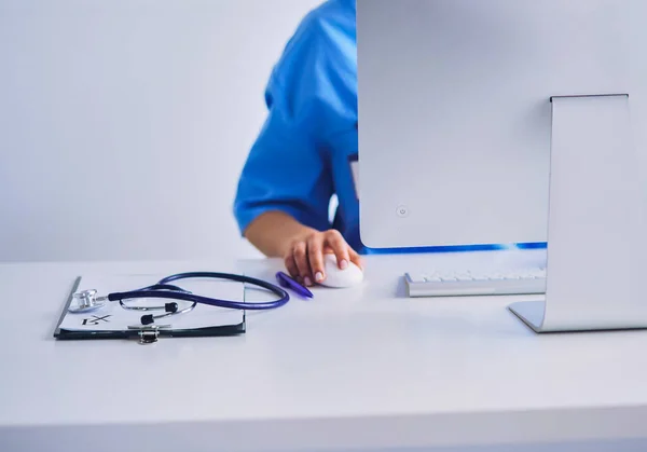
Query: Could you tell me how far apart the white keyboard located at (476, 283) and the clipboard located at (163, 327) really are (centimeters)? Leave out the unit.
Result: 45
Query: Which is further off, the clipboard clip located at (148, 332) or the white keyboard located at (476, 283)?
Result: white keyboard
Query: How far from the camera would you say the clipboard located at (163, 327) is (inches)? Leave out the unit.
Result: 49
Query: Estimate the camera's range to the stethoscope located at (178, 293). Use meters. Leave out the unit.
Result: 1.28
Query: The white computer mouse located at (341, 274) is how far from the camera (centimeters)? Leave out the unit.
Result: 146
